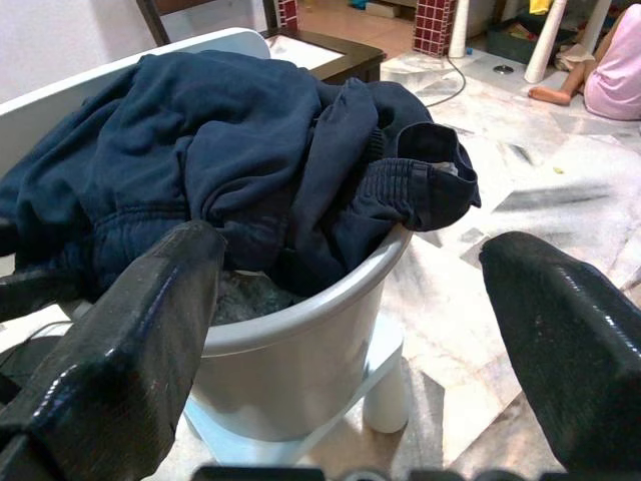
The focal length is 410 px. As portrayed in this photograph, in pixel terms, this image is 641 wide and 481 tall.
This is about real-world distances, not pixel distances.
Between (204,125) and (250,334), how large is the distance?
17.9 centimetres

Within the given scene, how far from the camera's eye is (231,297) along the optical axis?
12.03 inches

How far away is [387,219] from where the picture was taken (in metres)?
0.292

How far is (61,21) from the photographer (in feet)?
3.049

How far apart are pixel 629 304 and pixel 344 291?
20.7 cm

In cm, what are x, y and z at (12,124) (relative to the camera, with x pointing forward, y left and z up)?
(39.6, 31.1, 11.1)

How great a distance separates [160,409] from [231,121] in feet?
1.043

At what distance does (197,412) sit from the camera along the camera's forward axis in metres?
0.537

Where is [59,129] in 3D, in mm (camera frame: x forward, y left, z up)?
(332, 221, 89)

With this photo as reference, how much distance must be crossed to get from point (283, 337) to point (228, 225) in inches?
3.08

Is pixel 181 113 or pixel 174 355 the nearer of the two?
pixel 174 355

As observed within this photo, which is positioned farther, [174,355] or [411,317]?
[411,317]

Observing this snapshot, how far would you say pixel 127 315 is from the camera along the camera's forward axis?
0.203 ft

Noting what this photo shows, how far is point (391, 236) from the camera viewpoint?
295 millimetres

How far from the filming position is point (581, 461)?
68 millimetres

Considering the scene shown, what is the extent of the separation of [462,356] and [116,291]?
90.3 centimetres

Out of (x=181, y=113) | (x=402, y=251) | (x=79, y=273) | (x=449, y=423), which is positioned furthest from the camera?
(x=449, y=423)

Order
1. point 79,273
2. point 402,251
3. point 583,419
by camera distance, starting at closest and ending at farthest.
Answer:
point 583,419 < point 79,273 < point 402,251

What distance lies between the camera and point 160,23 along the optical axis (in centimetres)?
98.0

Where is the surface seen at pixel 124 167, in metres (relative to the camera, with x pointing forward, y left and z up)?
(0.274, 0.137, 0.047)

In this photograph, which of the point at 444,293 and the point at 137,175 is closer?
the point at 137,175

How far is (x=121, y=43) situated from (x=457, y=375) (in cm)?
114.9

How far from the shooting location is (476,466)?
724mm
